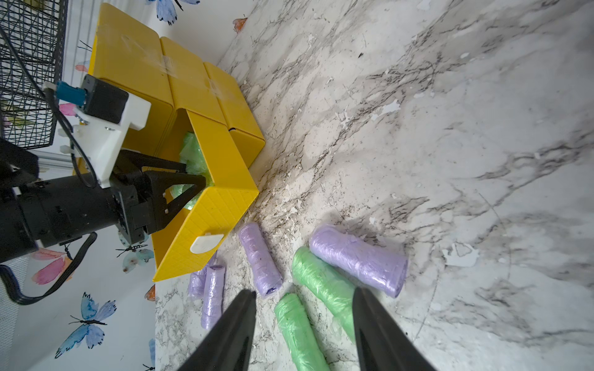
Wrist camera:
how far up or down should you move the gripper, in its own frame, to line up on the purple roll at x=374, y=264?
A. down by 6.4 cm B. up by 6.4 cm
A
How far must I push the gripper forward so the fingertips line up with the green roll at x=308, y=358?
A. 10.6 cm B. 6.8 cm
B
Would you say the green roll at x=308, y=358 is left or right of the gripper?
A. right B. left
A
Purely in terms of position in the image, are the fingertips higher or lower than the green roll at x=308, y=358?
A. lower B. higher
B
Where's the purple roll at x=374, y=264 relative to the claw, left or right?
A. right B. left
A
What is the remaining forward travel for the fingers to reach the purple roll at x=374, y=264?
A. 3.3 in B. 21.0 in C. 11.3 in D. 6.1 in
A
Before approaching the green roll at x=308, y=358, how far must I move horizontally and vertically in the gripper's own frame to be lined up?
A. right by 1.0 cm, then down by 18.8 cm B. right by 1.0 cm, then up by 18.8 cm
A
